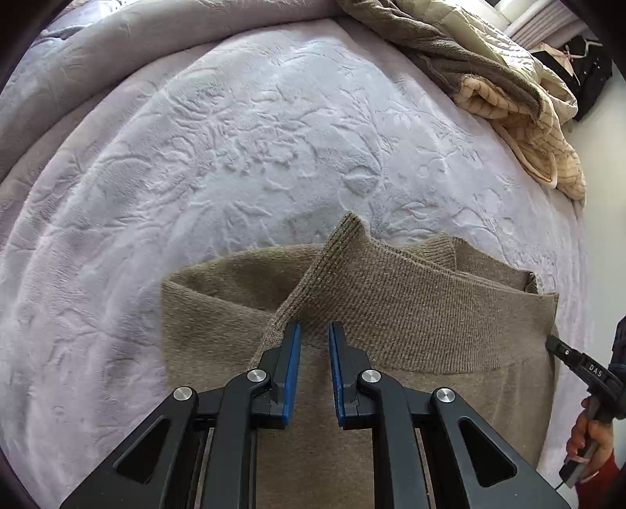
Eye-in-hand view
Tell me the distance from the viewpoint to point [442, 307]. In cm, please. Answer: 14
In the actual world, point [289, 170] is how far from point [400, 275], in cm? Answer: 9
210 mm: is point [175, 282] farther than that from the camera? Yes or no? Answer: no
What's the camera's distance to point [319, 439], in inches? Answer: 4
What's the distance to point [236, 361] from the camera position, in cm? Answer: 11
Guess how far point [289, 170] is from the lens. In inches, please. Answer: 6
